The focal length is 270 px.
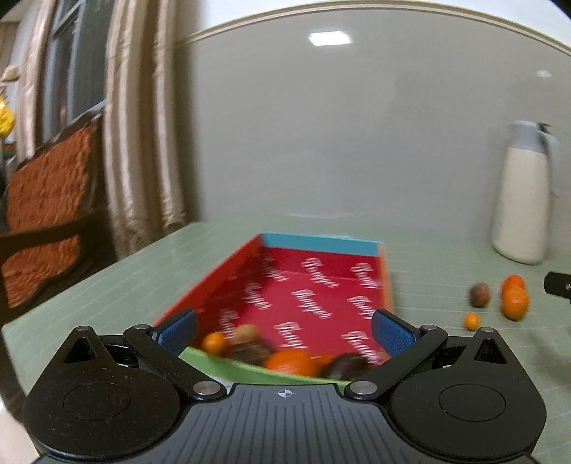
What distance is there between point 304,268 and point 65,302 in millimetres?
365

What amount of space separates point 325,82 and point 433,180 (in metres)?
0.314

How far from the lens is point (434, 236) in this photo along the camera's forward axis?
1.663 feet

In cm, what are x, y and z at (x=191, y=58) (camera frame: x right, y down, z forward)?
(-25.8, -52.4, 57.8)

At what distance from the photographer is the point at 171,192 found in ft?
2.125

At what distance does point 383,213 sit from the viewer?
0.554 metres

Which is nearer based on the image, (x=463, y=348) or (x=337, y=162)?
(x=463, y=348)

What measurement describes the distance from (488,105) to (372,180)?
1.094 feet

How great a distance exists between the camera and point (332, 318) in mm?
277

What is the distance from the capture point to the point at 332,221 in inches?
23.67

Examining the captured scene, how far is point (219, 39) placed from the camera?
53.7 centimetres

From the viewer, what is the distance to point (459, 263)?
381 millimetres

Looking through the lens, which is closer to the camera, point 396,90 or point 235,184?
point 396,90

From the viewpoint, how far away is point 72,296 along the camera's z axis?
0.305 meters

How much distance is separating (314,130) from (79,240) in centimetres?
73.0

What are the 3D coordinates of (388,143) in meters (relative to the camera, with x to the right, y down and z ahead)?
(0.219, -0.215, 0.501)

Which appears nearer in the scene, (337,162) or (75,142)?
(337,162)

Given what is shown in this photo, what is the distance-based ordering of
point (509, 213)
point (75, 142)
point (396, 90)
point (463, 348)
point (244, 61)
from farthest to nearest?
point (75, 142) → point (244, 61) → point (396, 90) → point (509, 213) → point (463, 348)

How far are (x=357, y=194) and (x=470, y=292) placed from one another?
1.136ft

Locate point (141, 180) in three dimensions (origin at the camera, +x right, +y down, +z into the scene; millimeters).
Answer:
(-369, -170, 604)

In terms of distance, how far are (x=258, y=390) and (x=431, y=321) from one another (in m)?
0.266

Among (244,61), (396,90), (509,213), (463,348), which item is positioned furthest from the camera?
(244,61)

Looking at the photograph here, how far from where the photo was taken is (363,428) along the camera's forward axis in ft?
0.149
